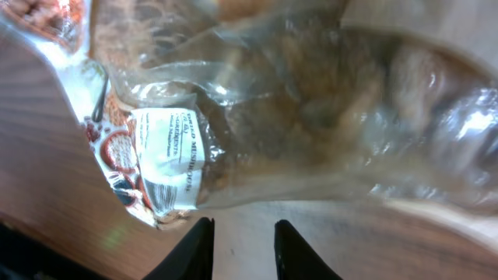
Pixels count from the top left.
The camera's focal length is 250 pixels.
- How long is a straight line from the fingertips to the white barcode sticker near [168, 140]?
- 4.7 centimeters.
